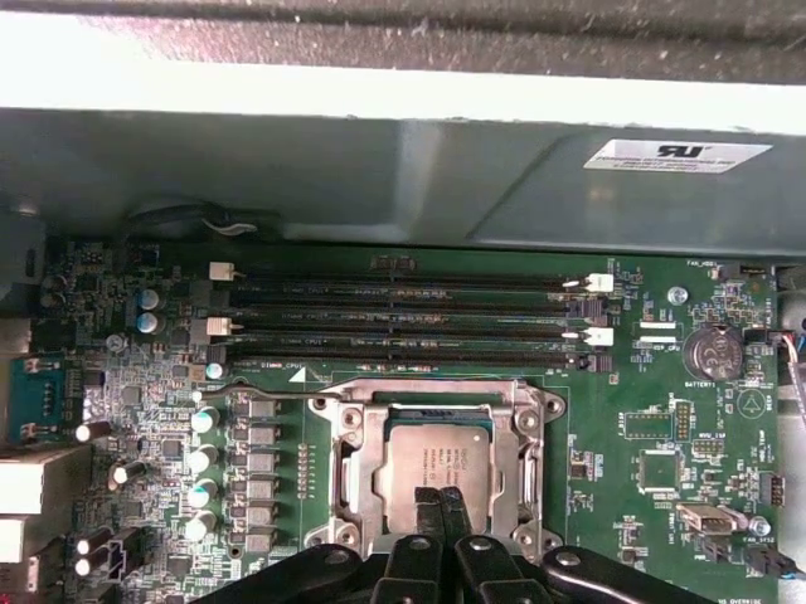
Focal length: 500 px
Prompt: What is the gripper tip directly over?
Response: The silver processor

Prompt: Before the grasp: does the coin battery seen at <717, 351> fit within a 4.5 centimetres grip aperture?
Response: yep

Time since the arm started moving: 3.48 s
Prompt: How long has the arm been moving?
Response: The arm has been moving for 3.48 s.

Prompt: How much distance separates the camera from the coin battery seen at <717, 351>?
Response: Somewhere near 20.1 centimetres.

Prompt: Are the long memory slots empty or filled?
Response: They look empty

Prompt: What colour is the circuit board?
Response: The circuit board is green.

